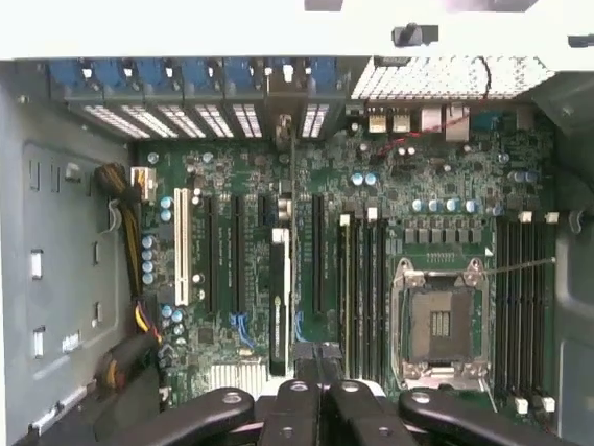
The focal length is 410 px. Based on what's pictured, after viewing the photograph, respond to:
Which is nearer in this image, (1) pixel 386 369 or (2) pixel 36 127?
(2) pixel 36 127

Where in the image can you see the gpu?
(280, 288)

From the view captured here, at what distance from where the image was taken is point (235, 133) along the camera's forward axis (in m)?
0.29

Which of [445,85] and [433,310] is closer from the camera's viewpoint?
[445,85]

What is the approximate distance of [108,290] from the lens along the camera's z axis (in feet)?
0.89

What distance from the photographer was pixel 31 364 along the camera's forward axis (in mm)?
188

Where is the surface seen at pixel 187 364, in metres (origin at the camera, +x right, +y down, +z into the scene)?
(-0.084, 0.108, 0.312)

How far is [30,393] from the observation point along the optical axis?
0.19 meters

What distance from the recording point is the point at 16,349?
178mm

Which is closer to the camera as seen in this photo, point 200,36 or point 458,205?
point 200,36

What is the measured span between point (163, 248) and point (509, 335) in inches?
10.87

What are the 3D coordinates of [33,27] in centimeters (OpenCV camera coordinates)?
(-10.6, -7.8, 16.4)

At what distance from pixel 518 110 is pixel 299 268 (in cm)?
19.6

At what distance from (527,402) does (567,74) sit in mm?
234

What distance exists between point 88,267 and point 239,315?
4.43 inches

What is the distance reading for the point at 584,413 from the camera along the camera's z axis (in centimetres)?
29.1

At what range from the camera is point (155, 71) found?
0.19 metres

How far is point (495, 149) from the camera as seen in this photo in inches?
12.56
